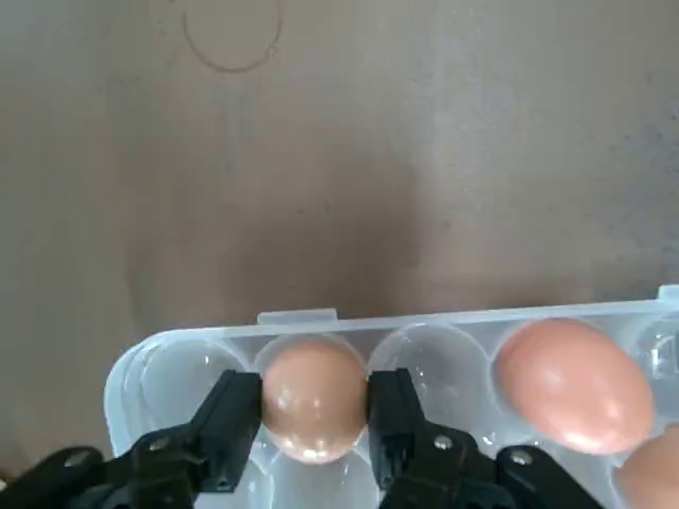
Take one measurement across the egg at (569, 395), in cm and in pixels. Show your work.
Actual size ≈ 3.9 cm
Edge pixels: (539, 430), (615, 345)
Size in the image = √((615 − 539)² + (430 − 345)²) = 114 px
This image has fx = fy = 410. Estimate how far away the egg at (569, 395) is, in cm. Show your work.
Depth = focal length × actual size ÷ size in the image = 410 × 3.9 ÷ 114 = 14.0 cm
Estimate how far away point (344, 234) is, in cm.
18.0
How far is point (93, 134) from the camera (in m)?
0.183
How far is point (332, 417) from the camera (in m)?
0.123
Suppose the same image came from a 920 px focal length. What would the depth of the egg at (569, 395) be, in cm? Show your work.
Depth = focal length × actual size ÷ size in the image = 920 × 3.9 ÷ 114 = 31.5 cm
